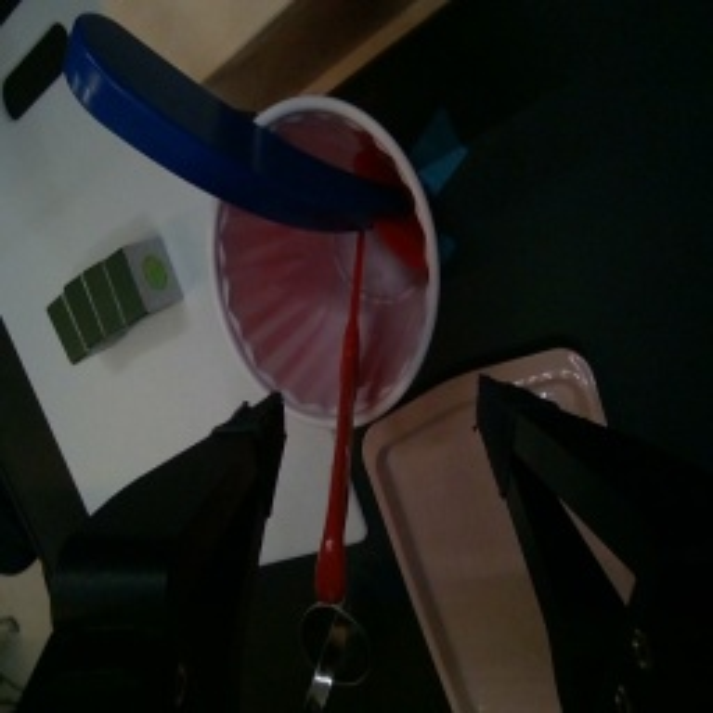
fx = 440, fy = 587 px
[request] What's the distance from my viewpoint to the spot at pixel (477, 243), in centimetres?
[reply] around 26.7 cm
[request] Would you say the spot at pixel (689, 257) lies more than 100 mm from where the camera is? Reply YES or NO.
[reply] YES
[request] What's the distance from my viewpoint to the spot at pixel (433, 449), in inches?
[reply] around 12.2 in
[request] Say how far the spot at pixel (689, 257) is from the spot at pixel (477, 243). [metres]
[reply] around 0.113 m
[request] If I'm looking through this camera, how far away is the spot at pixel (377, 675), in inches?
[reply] around 14.8 in
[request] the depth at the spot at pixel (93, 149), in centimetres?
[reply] around 32.9 cm
